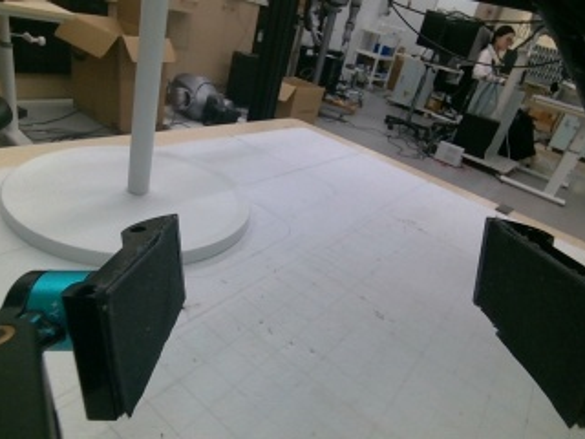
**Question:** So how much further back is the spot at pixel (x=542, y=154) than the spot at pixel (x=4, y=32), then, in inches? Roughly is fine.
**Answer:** About 82 inches.

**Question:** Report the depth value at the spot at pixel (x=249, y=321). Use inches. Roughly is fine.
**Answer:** About 11 inches.

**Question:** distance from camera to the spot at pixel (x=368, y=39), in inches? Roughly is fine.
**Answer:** About 178 inches.

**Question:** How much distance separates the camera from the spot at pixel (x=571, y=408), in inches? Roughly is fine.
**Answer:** About 3 inches.

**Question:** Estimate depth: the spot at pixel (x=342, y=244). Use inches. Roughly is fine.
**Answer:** About 15 inches.

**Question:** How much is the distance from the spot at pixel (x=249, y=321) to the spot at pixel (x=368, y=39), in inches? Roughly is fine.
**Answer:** About 190 inches.

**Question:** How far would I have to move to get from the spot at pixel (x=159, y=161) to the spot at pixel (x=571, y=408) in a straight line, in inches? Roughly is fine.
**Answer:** About 17 inches.

